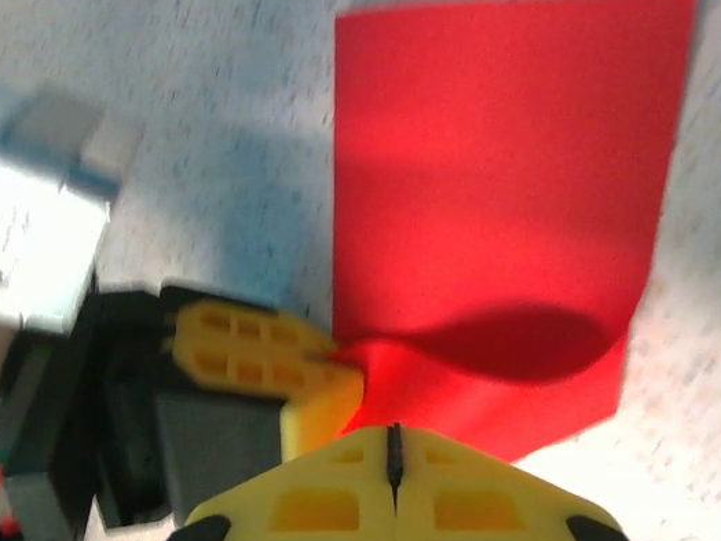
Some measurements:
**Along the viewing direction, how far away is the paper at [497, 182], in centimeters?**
14.4 cm

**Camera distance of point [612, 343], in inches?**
5.1 in

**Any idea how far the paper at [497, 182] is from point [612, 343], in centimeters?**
5.1 cm

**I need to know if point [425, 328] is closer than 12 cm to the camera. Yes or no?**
No

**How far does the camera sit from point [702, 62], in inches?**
4.3 in

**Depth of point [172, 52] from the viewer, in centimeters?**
24.1 cm

